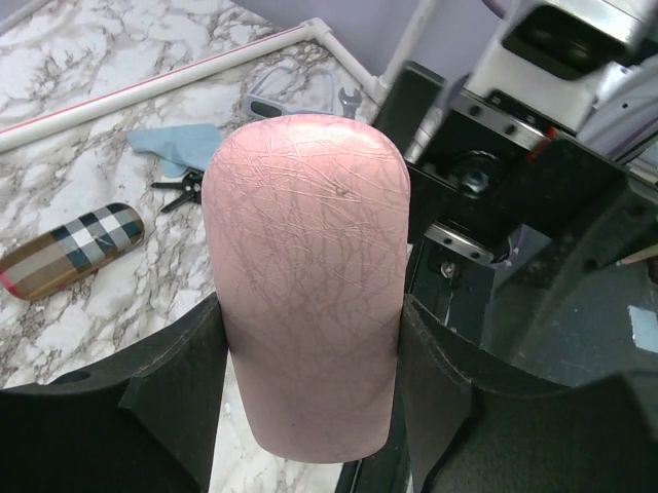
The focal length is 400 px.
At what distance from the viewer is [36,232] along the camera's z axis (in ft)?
1.62

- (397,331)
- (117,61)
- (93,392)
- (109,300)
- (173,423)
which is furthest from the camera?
(117,61)

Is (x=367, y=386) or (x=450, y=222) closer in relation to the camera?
(x=367, y=386)

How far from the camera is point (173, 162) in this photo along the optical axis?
58.3 centimetres

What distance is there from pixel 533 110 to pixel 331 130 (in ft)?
0.46

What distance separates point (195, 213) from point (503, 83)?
1.515 ft

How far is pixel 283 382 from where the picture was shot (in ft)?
0.44

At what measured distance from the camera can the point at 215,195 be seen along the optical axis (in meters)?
0.11

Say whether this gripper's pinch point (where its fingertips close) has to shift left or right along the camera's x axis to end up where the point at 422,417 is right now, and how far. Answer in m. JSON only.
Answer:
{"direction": "right", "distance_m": 0.027}

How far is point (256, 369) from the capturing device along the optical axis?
135 mm

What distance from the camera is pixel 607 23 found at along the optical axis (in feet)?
0.48

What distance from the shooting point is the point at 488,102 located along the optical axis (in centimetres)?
20.0

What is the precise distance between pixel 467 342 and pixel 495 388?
3.3cm

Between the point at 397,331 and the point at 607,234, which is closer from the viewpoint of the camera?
the point at 397,331

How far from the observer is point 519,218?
0.22 metres

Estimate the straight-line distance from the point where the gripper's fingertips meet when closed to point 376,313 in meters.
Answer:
0.03

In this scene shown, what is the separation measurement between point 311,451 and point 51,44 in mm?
745

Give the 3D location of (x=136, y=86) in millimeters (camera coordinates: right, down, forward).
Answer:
(-294, -247, 598)

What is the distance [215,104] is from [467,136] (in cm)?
54.7

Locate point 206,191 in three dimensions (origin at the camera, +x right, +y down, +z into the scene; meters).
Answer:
(-0.036, -0.017, 0.113)

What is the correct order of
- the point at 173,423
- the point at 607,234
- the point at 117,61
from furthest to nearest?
the point at 117,61
the point at 607,234
the point at 173,423

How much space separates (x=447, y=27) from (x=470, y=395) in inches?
31.16

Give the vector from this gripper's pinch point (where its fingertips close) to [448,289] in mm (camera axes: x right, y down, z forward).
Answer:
(186, 39, 473)

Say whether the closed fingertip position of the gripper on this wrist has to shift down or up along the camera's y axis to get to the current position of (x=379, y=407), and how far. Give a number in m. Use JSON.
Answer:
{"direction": "down", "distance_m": 0.037}

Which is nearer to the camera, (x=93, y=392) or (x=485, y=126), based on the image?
(x=93, y=392)

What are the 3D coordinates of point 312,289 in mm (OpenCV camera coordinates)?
(-6, 11, 117)

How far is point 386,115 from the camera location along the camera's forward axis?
0.19 m
